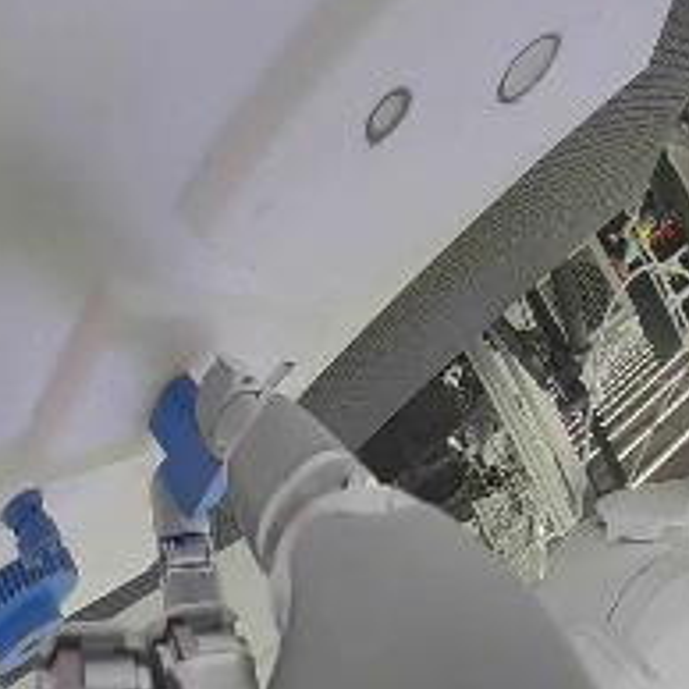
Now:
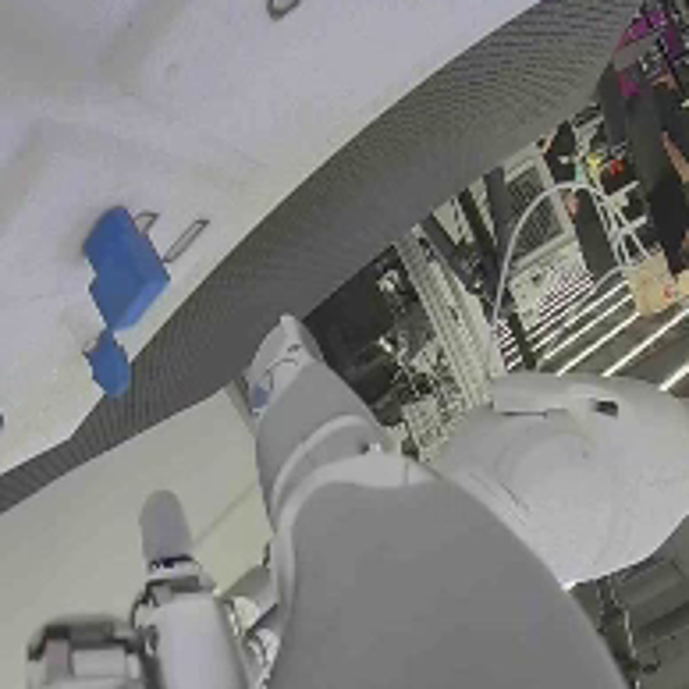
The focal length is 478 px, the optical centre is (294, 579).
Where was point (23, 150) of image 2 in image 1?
[91, 309]
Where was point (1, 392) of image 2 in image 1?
[76, 550]
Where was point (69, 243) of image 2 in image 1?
[147, 397]
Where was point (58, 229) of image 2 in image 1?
[135, 383]
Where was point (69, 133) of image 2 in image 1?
[145, 286]
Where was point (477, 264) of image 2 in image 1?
[548, 359]
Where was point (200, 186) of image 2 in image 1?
[287, 327]
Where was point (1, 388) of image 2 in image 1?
[76, 547]
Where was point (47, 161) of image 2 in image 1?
[121, 319]
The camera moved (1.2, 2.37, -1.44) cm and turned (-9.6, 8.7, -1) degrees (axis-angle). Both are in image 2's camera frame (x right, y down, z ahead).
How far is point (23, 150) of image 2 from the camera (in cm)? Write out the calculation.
Same point in image 1: (91, 309)
Lens distortion: too large to triangulate
Depth by eye ≈ 8.7 cm
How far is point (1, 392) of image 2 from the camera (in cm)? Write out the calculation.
Same point in image 1: (76, 550)
Lens distortion: too large to triangulate
Depth by eye ≈ 19.6 cm
